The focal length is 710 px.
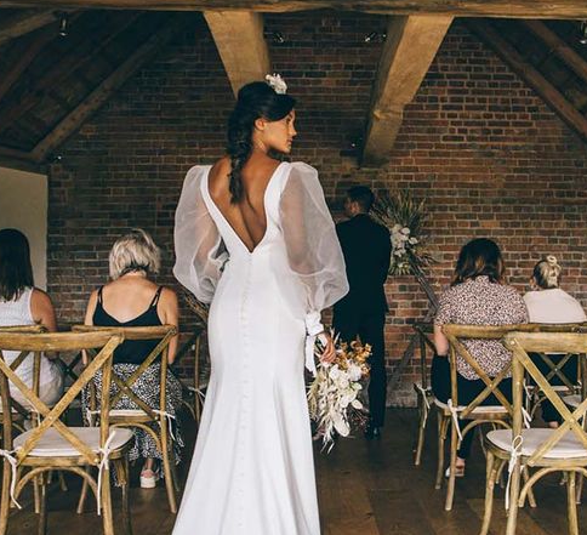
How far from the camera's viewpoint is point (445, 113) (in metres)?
7.32

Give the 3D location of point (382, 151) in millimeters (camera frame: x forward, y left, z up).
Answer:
(6305, -788, 1017)

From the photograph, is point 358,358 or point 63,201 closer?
point 358,358

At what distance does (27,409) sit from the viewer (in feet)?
12.6

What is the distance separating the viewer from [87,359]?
3548 millimetres

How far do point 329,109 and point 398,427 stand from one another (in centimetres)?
331

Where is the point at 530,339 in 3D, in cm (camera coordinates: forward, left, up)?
(258, -88, -27)

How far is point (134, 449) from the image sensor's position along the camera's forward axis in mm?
4224

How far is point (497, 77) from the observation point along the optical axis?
7334 mm

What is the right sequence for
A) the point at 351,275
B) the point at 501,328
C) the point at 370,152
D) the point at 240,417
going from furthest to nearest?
the point at 370,152 → the point at 351,275 → the point at 501,328 → the point at 240,417

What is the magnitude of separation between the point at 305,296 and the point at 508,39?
5.66 meters

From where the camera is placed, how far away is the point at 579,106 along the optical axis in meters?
7.15

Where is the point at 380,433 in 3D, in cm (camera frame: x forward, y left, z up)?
(552, -69, -132)

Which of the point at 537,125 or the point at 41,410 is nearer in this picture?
the point at 41,410

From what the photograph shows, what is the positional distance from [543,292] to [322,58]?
3735mm

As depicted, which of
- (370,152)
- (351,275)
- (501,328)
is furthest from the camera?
(370,152)

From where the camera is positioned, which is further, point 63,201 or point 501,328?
point 63,201

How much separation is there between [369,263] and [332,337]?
2685 millimetres

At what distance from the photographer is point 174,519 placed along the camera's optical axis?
11.4ft

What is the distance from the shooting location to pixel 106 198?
7373 mm

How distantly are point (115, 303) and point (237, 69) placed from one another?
5.14 feet

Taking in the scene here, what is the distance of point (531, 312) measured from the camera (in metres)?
4.79

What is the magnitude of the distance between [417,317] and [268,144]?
495 cm
